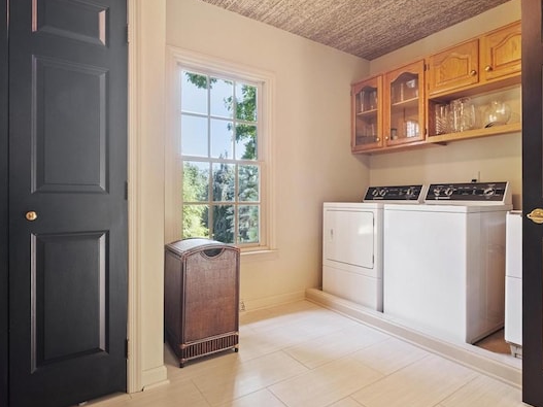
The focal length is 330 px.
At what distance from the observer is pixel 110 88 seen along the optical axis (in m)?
1.79

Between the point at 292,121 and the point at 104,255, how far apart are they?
2.16 metres

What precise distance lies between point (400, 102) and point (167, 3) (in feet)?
7.29

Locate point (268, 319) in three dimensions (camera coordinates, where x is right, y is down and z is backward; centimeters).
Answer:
(-2, 101, -290)

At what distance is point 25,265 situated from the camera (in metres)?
1.63

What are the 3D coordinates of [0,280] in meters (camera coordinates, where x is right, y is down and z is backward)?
(-1.21, 0.35, -1.58)

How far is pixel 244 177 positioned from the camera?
124 inches

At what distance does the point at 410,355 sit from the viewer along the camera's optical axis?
220cm

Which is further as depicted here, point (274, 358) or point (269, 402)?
point (274, 358)

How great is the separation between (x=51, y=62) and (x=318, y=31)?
240 cm

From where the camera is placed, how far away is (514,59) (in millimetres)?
2345

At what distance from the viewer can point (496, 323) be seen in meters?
2.42

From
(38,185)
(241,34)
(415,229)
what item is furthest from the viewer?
(241,34)

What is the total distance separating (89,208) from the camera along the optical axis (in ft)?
5.75

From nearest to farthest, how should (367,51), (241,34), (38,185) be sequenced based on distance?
(38,185)
(241,34)
(367,51)

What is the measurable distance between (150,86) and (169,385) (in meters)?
1.68

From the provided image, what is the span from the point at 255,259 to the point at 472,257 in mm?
1775

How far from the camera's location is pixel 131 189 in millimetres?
1848

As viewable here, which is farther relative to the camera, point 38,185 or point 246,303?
point 246,303

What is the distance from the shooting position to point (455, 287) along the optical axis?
2269 millimetres

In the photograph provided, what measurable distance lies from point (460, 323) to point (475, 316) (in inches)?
5.2

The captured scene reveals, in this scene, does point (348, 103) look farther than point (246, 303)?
Yes

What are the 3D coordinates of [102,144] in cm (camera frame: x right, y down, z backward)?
(-87, -30, -178)
